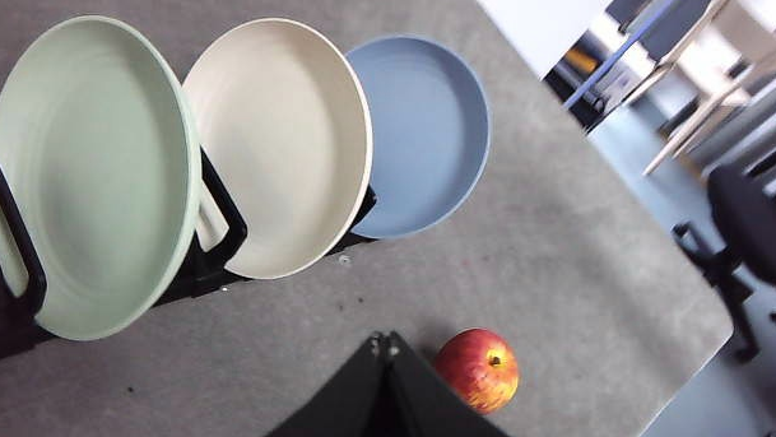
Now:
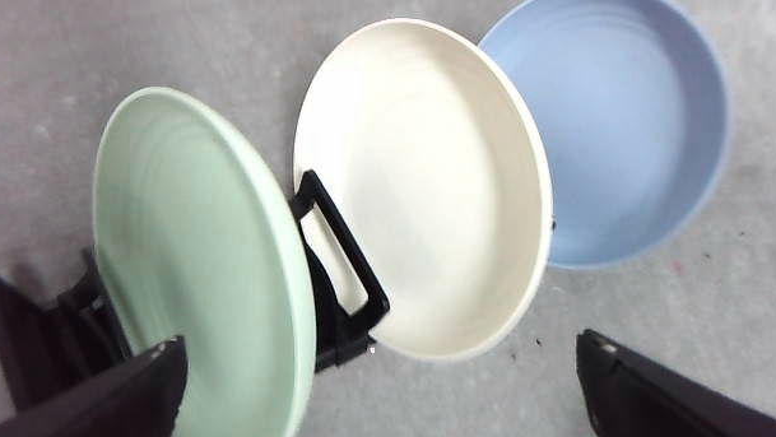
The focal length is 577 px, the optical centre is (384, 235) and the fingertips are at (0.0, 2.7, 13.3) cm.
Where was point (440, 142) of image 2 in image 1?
[296, 114]
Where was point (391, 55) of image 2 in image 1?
[261, 50]
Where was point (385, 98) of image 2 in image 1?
[254, 81]
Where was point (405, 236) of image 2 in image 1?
[262, 190]
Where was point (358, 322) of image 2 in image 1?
[217, 253]
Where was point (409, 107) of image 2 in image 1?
[273, 88]
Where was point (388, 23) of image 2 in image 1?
[262, 21]
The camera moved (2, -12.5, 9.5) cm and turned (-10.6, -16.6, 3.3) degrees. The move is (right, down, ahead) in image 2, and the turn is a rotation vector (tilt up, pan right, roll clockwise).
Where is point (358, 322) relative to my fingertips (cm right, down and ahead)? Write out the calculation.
Same point in image 1: (217, 253)
Lens distortion: small
Corrected for the turn = (217, 253) rotated by (10.6, 16.6, -3.3) degrees = (386, 151)
Parallax in y = 151 − 322 = -171 px
Pixels from centre = 151 − 235 = -84 px
Depth = (focal length × move down − pixels from centre × move ahead) / parallax = (577 × (-12.5) − (-84) × 9.5) / (-171) = (-7212.5 − (-798)) / (-171) = -6414.5 / (-171) = 37.5 cm
Right of the camera = (x − centre x) × depth / focal length = (358 − 384) × 37.5 / 577 = -1.7 cm
Down from the camera = (y − centre y) × depth / focal length = (322 − 235) × 37.5 / 577 = 5.7 cm
From the fingertips = (right, down, depth) − fingertips = (-1.7, 5.7, 37.5) − (0.0, 2.7, 13.3) = (-1.7, 3.0, 24.2) cm
Between the fingers? no
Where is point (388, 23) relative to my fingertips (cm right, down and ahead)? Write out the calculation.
Same point in image 1: (262, 21)
Lens distortion: small
Corrected for the turn = (262, 21) rotated by (10.6, 16.6, -3.3) degrees = (412, -101)
Parallax in y = -101 − 23 = -124 px
Pixels from centre = -101 − 235 = -336 px
Depth = (focal length × move down − pixels from centre × move ahead) / parallax = (577 × (-12.5) − (-336) × 9.5) / (-124) = (-7212.5 − (-3192)) / (-124) = -4020.5 / (-124) = 32.4 cm
Right of the camera = (x − centre x) × depth / focal length = (388 − 384) × 32.4 / 577 = 0.2 cm
Down from the camera = (y − centre y) × depth / focal length = (23 − 235) × 32.4 / 577 = -11.9 cm
From the fingertips = (right, down, depth) − fingertips = (0.2, -11.9, 32.4) − (0.0, 2.7, 13.3) = (0.2, -14.6, 19.1) cm
Between the fingers? no
